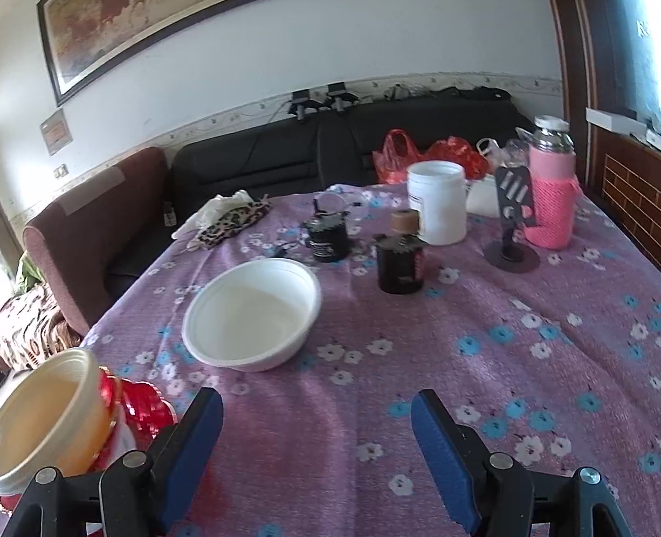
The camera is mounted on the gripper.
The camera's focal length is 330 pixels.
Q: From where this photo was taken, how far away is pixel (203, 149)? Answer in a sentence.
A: I'd estimate 1.59 m.
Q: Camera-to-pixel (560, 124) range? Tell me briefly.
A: 0.33 m.
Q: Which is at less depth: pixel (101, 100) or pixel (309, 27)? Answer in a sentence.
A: Pixel (309, 27) is nearer the lens.
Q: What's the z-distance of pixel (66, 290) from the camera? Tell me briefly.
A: 1.09 m, roughly.
